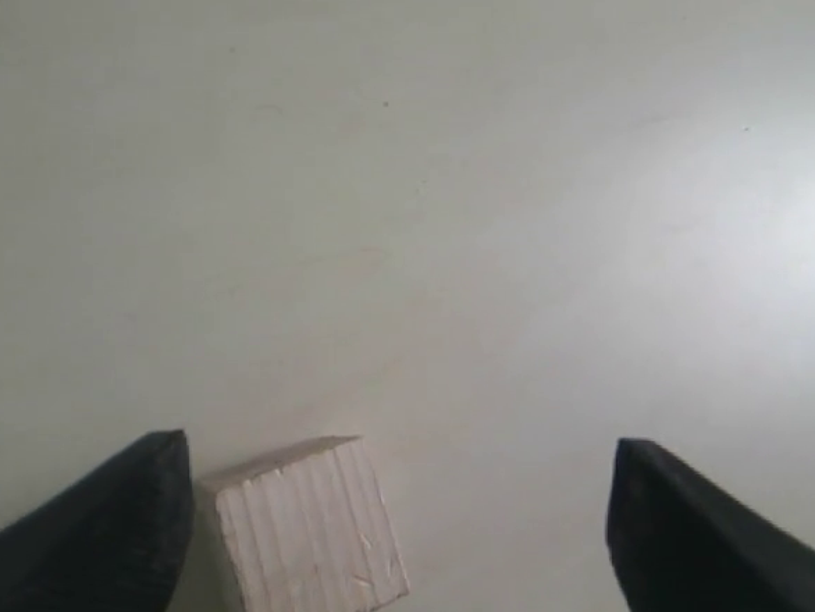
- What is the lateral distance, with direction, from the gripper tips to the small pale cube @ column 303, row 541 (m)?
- That's 0.030 m to the left.
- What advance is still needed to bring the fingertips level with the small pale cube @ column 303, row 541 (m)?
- It's 0.062 m.
